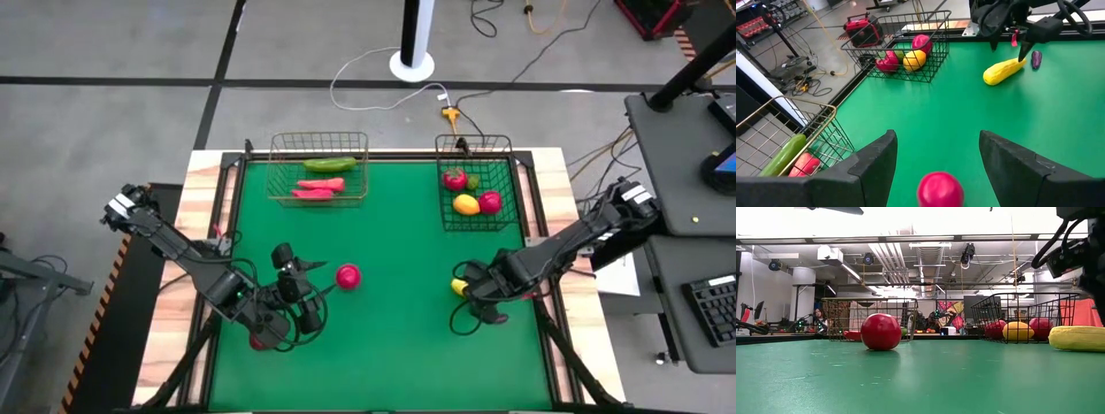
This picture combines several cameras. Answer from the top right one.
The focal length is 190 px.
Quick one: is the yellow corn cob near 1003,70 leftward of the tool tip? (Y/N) N
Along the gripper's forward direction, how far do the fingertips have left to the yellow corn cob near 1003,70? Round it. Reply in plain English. Along the gripper's pointing direction, the yellow corn cob near 1003,70 lies ahead of the fingertips by 0.34 metres.
